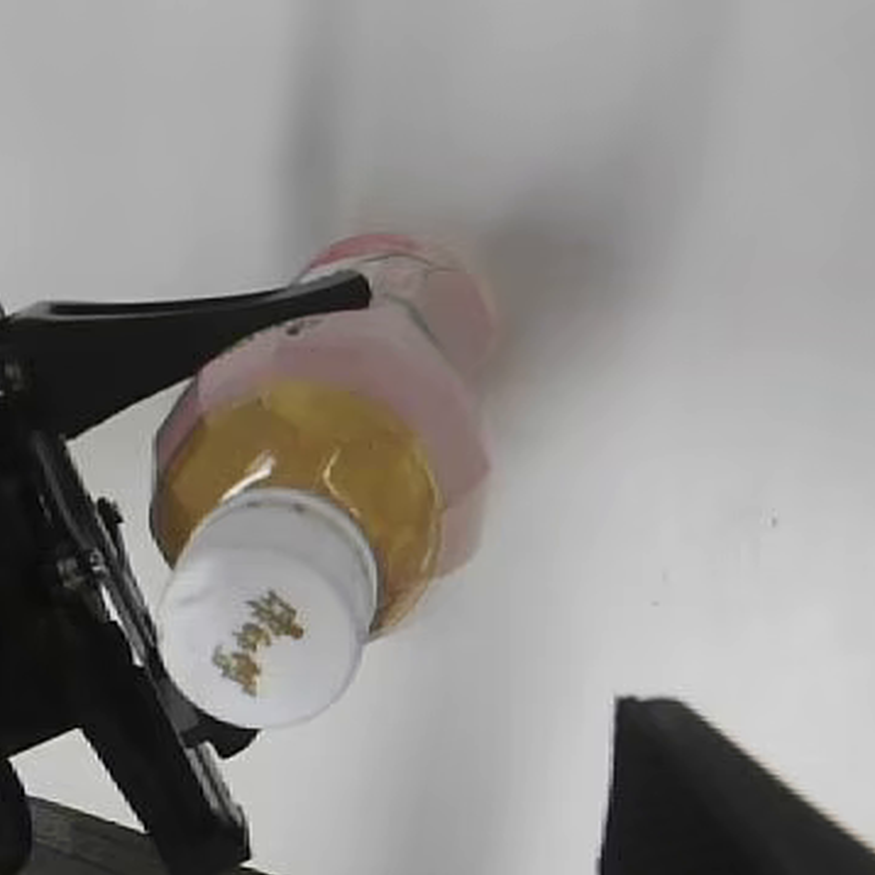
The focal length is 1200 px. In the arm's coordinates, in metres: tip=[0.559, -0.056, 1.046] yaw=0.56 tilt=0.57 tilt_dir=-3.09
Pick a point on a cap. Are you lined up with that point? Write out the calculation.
Cap: pixel (270, 626)
Where the gripper would land: (732, 496)
Gap right in the image ≈ -0.027 m
Gap up in the image ≈ 0.006 m (measured in the arm's xy plane; from this camera angle, the point appears below the landing spot)
Image right, in the arm's axes = (cos(yaw), sin(yaw)) = (cos(0.56), sin(0.56)) = (0.847, 0.531)
Image up, in the arm's axes = (-sin(yaw), cos(yaw)) = (-0.531, 0.847)
Move = gap right × image right + gap up × image up = -0.027 × (0.847, 0.531) + 0.006 × (-0.531, 0.847) = (-0.026, -0.009) m
Target = tip + move = (0.559, -0.056) + (-0.026, -0.009) = (0.533, -0.065) m
Distance to move = √((-0.026)² + (-0.009)²) = 0.028 m
Lined up (within 0.02 m)? 0.028 ≥ 0.02, so no
